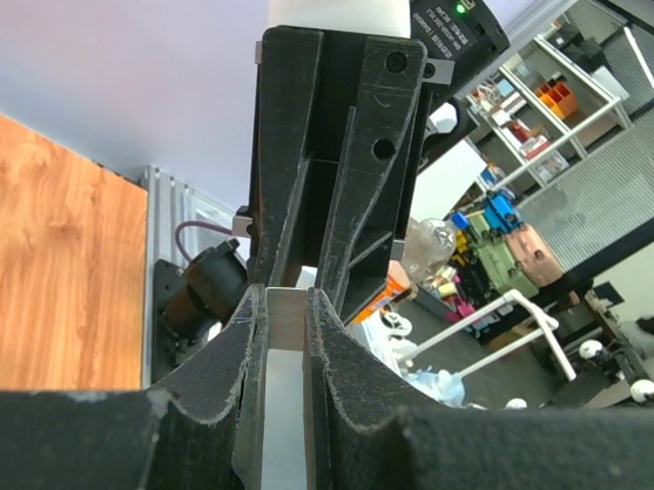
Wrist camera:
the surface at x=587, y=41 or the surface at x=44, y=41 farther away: The surface at x=587, y=41
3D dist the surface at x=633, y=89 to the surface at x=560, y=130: 67.6 centimetres
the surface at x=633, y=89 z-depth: 431.2 centimetres
